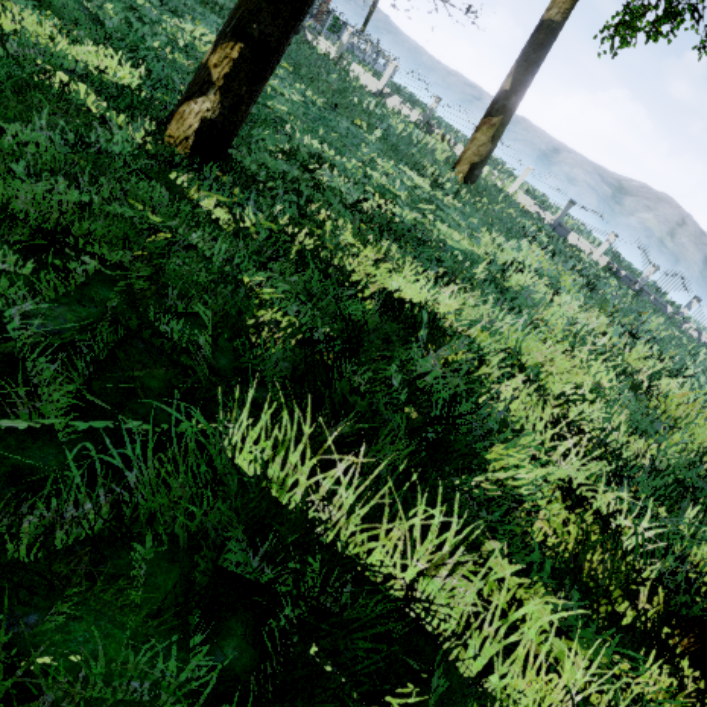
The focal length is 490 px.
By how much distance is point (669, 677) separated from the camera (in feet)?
12.7

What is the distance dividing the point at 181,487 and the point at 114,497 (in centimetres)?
32

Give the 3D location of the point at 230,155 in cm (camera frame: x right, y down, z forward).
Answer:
(-178, -294, 728)

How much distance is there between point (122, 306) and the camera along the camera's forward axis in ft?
12.7

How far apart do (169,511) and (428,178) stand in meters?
15.4

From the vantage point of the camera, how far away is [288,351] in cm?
429

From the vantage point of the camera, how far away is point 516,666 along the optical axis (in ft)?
9.95

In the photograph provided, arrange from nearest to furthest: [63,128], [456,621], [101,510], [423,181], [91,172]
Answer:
[101,510] < [456,621] < [91,172] < [63,128] < [423,181]

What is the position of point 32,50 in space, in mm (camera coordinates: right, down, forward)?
(-3868, -3709, 6207)

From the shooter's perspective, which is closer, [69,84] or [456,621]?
[456,621]

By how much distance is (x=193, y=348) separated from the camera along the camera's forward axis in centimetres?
392

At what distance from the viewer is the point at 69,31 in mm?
7770

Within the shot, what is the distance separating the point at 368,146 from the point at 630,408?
10919 mm

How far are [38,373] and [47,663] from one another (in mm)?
1583

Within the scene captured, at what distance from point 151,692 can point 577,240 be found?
29.4 meters

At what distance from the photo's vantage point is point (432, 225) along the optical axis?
1152 centimetres

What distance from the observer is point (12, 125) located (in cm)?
477

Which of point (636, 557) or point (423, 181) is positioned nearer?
point (636, 557)

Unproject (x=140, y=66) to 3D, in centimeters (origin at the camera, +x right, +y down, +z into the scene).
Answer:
(-331, -455, 785)

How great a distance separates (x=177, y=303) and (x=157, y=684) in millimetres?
2690

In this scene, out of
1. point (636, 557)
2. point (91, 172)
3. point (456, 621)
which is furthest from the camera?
point (91, 172)

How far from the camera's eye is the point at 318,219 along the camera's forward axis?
24.3 ft
